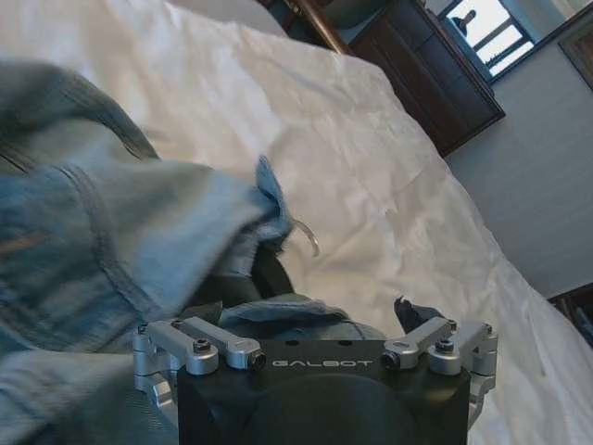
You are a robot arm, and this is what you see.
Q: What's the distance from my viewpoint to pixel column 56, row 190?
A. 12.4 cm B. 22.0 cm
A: B
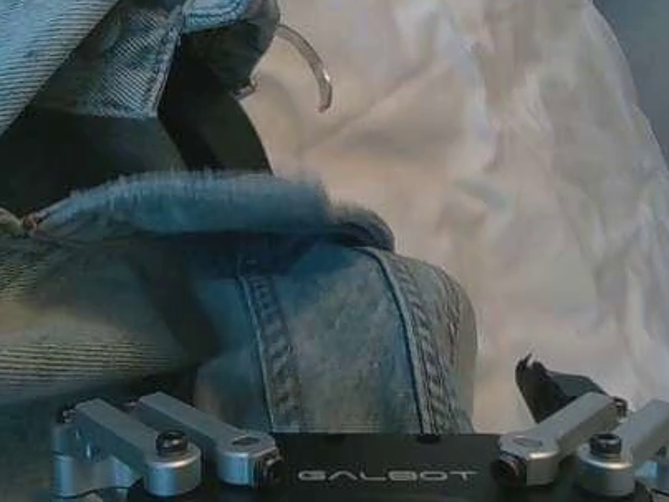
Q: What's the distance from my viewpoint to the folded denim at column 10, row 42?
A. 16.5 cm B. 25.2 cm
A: A
